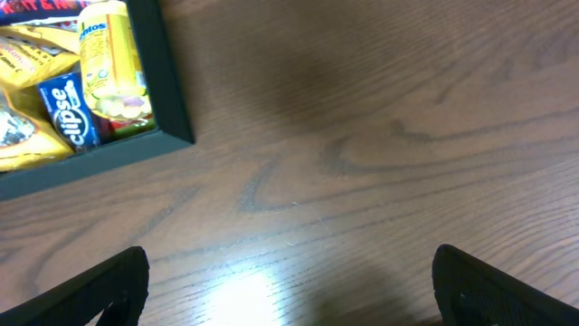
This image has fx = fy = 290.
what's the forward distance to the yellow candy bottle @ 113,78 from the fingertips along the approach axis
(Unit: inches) approx. 6.4 inches
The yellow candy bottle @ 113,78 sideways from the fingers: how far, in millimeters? 138 millimeters left
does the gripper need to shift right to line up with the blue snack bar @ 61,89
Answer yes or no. no
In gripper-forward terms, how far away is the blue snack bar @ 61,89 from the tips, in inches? approx. 7.1 inches
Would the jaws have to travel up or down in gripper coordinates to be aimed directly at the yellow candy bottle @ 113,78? up
